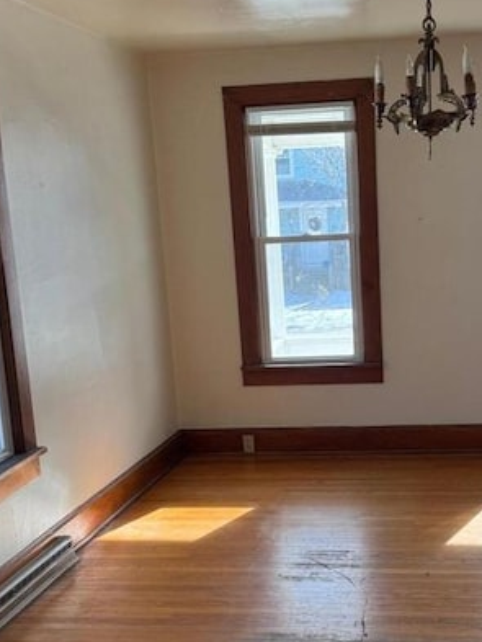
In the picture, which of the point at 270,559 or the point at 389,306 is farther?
the point at 389,306

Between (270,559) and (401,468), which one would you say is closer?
(270,559)

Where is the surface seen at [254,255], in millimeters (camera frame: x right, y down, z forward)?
(99, -435, 6246)

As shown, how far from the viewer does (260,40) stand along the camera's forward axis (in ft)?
19.0

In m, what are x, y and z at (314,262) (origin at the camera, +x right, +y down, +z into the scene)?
(0.51, -0.40, 6.22)

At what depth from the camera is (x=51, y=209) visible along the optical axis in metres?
4.73

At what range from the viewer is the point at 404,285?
6043mm

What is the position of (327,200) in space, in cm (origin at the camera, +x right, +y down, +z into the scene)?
(59, -80, 614)

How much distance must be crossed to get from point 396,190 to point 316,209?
0.56 meters

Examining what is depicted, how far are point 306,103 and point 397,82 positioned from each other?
611 millimetres

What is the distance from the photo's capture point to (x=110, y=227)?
5475 millimetres

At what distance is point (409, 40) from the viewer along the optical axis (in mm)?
5847

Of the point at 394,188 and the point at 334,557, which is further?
the point at 394,188

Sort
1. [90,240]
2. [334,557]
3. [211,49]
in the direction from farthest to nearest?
[211,49], [90,240], [334,557]

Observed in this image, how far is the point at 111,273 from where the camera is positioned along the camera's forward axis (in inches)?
214

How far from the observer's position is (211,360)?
6417mm

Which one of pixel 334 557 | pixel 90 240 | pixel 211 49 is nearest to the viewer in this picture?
pixel 334 557

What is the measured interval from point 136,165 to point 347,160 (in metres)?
1.36

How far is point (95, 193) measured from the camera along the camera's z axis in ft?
17.4

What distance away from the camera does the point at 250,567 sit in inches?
171

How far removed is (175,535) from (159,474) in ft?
3.65

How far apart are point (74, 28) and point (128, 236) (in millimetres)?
1210

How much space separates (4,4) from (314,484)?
311 centimetres
